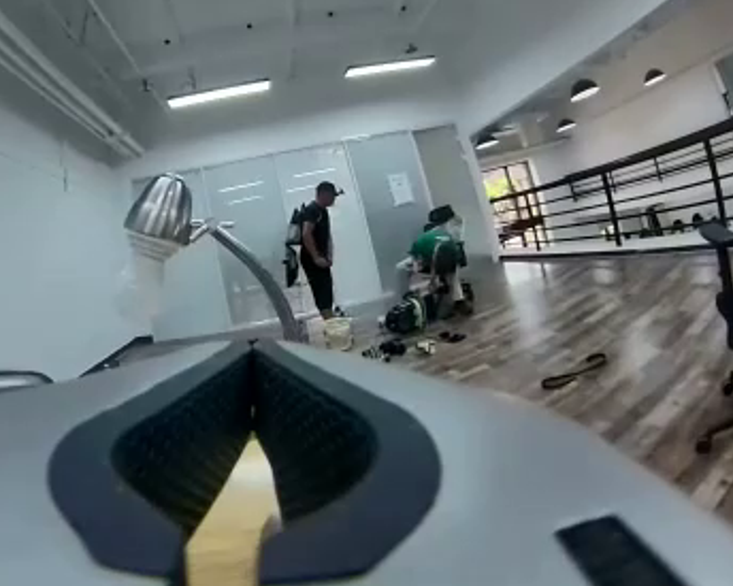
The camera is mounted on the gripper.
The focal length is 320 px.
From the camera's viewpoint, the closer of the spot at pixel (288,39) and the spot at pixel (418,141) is the spot at pixel (288,39).
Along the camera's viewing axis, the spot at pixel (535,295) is 3.41m out.
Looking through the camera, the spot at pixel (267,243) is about 4.31m away.
